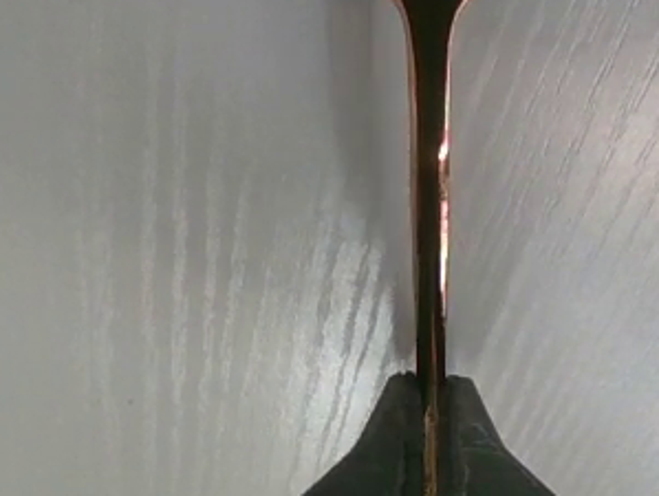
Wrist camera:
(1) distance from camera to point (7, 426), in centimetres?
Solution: About 17.8 centimetres.
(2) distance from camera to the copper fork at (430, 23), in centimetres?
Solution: About 9.6 centimetres.
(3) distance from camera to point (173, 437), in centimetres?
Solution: About 17.6 centimetres.
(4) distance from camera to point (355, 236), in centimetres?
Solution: About 13.4 centimetres.
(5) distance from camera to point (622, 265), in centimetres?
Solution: About 13.3 centimetres.
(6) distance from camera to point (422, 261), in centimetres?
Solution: About 12.0 centimetres.
